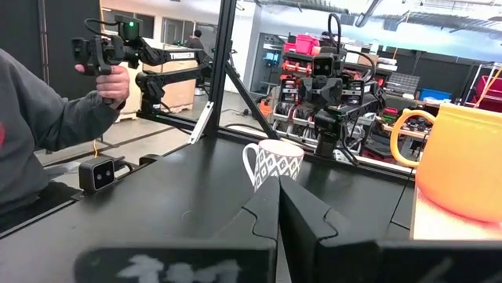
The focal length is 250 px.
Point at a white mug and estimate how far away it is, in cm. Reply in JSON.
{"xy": [279, 156], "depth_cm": 39.1}
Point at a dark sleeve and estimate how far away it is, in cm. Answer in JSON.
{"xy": [67, 123], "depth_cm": 65.3}
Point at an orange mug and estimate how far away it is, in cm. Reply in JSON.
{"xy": [459, 166], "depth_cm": 20.6}
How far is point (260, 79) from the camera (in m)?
4.755
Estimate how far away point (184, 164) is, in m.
0.567
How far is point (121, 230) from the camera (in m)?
0.341
